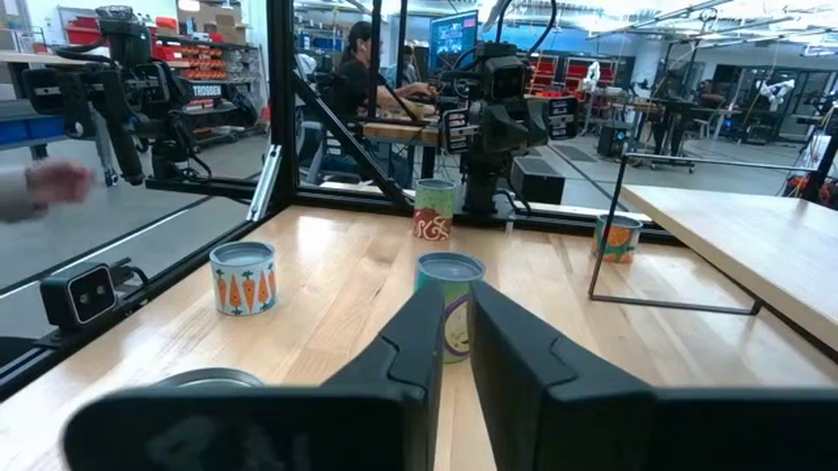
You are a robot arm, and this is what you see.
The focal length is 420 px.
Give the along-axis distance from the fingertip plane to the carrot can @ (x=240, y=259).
30.6 cm

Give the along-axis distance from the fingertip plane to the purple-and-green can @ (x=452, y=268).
25.4 cm

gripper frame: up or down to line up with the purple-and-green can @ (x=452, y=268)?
down

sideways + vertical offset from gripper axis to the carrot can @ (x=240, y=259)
left by 19.6 cm; down by 12.5 cm

